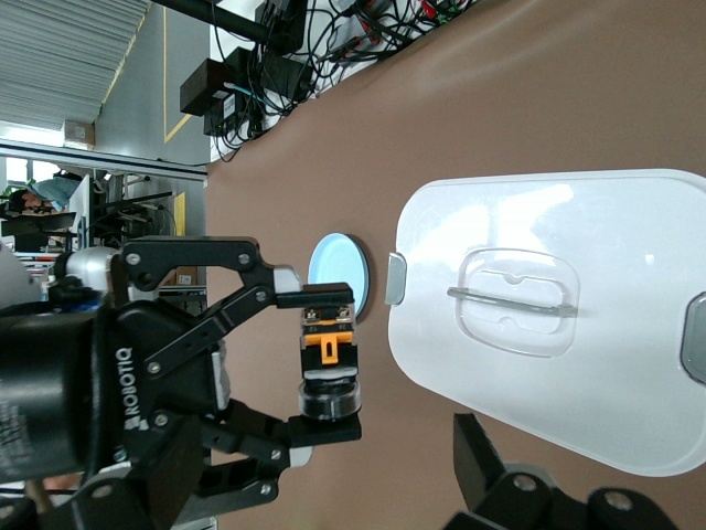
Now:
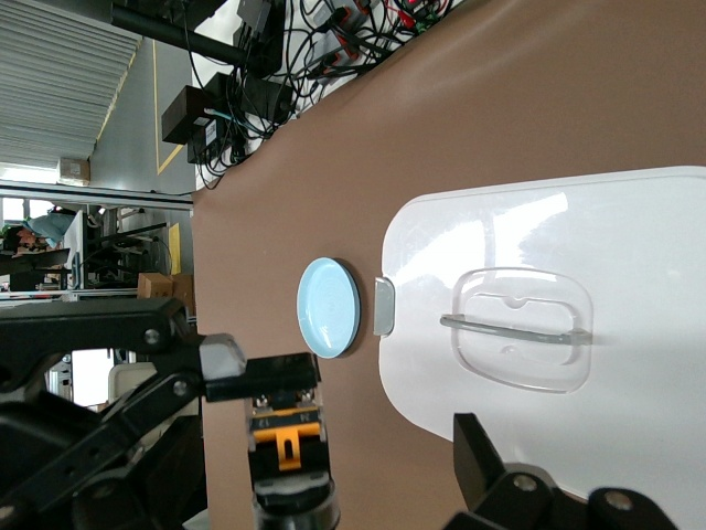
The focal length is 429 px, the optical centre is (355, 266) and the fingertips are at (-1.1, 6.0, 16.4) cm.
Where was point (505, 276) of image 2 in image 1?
[507, 256]
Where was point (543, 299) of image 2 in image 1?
[538, 277]
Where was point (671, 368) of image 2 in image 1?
[640, 338]
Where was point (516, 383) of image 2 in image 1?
[509, 349]
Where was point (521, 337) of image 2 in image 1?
[517, 308]
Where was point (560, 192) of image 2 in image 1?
[560, 185]
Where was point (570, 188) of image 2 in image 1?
[569, 182]
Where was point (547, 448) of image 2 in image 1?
[531, 404]
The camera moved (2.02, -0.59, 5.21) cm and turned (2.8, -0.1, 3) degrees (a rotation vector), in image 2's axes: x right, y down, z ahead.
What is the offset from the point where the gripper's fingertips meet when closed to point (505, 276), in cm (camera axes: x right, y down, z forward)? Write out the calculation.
Same point in image 1: (507, 256)
Lens distortion: small
With the camera's turn undone = (507, 256) rotated by (-2.8, 0.1, -3) degrees = (508, 269)
Parallax in y = 269 - 276 = -7 px, too small to triangulate
Depth ~ 35.8 cm
Right of the camera = (x - centre x) * depth / focal length = (505 - 355) * 35.8 / 429 = 12.5 cm
Down from the camera = (y - centre y) * depth / focal length = (276 - 266) * 35.8 / 429 = 0.8 cm
Offset = (right, down, depth) - fingertips = (12.5, 0.8, 35.8) - (-1.1, 6.0, 16.4) = (13.6, -5.2, 19.4) cm
Between the fingers? no
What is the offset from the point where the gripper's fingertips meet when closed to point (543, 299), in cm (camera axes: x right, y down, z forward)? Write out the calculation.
Same point in image 1: (538, 277)
Lens distortion: small
With the camera's turn undone = (538, 277) rotated by (-2.8, 0.1, -3) degrees = (540, 288)
Parallax in y = 288 - 299 = -11 px
Pixels from centre = 288 - 266 = 22 px
Depth = (focal length * move down - pixels from centre * move ahead) / parallax = (429 * (-0.59) - 22 * 5.21) / (-11) = (-253.11 - 114.62) / (-11) = -367.73 / (-11) = 33.4 cm
Right of the camera = (x - centre x) * depth / focal length = (543 - 355) * 33.4 / 429 = 14.6 cm
Down from the camera = (y - centre y) * depth / focal length = (299 - 266) * 33.4 / 429 = 2.6 cm
Offset = (right, down, depth) - fingertips = (14.6, 2.6, 33.4) - (-1.1, 6.0, 16.4) = (15.7, -3.4, 17.0) cm
Between the fingers? no
